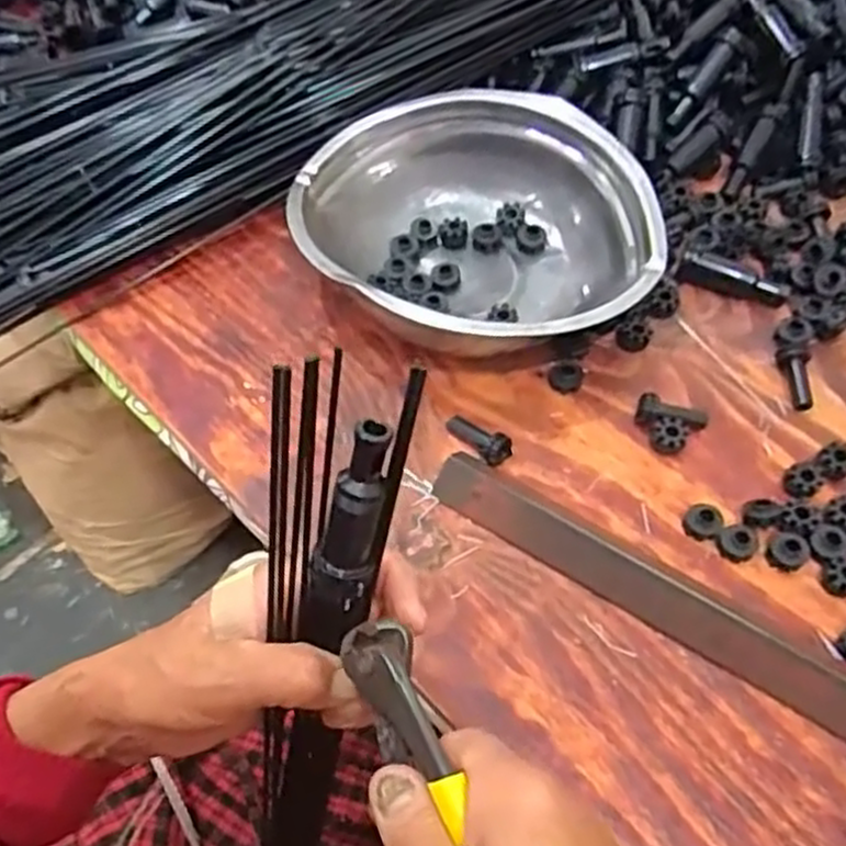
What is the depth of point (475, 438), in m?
0.455
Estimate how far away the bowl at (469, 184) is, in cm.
49.7
